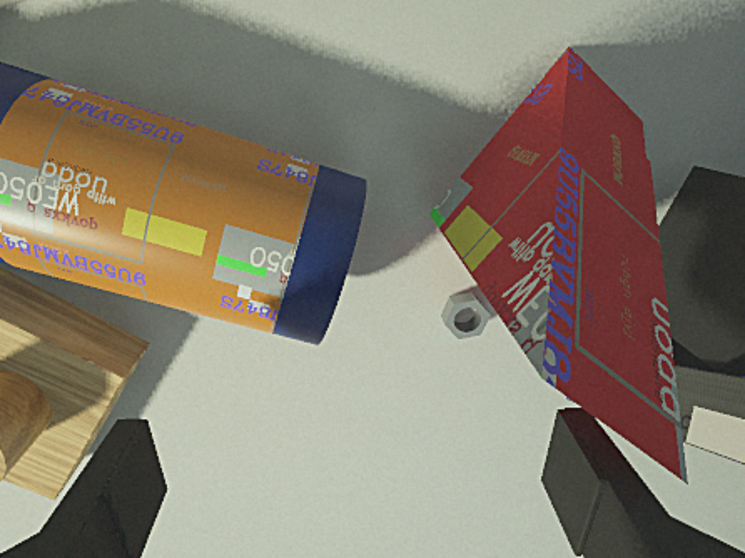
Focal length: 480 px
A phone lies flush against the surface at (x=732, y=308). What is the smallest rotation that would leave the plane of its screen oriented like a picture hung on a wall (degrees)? 0
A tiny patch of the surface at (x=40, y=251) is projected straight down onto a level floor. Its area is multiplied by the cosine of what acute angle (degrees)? 25
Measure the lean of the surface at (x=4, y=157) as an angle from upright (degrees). 68
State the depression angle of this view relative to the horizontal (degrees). 68
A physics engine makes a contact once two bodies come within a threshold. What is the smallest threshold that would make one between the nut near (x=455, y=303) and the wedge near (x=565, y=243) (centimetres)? 1.4
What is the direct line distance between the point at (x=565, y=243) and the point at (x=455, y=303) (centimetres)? 8.6
